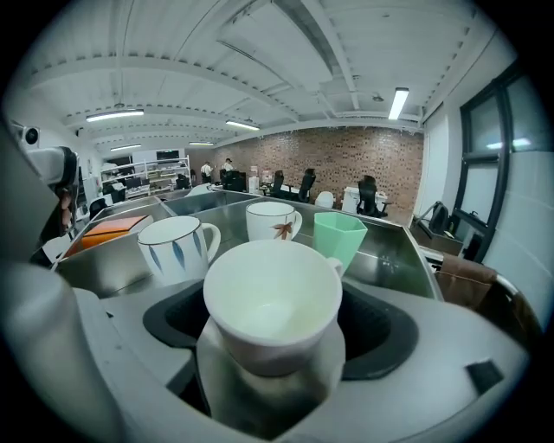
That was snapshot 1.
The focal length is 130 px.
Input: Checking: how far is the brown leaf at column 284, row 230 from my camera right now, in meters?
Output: 0.2 metres.
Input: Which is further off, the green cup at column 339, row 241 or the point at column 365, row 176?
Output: The point at column 365, row 176.
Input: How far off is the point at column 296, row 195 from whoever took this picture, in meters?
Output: 3.1 metres.
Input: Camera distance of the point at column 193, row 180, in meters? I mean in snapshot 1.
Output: 5.4 metres.
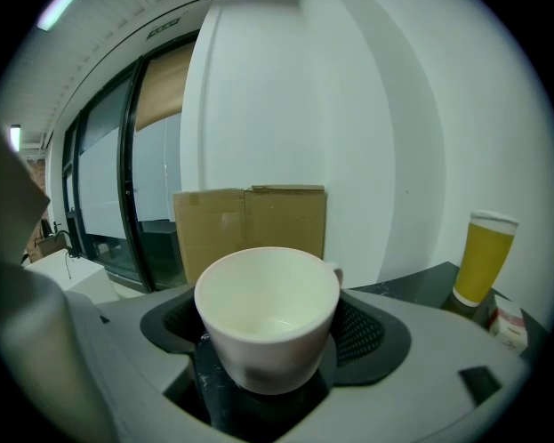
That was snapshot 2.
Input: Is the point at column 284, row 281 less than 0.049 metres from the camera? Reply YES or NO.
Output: NO.
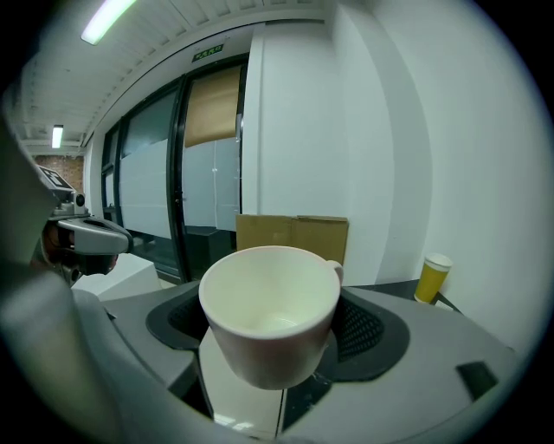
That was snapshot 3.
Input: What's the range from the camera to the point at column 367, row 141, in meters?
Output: 0.4 metres.
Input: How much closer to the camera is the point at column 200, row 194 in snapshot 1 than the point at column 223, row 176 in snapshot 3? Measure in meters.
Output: 0.6 metres.
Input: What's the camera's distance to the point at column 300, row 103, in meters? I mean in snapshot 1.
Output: 2.6 metres.
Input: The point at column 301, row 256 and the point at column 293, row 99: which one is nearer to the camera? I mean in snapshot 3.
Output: The point at column 301, row 256.
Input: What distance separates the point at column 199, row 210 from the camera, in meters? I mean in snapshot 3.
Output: 1.2 metres.
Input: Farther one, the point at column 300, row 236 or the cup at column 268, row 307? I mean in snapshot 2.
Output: The point at column 300, row 236.
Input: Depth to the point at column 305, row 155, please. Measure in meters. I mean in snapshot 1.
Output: 3.7 metres.
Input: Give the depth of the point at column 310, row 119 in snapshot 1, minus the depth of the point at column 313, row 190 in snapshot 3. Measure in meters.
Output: 2.5 metres.
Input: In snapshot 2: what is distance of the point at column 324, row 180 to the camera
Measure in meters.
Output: 0.5 metres.
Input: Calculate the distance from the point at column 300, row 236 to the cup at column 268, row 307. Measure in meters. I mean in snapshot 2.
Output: 0.4 metres.
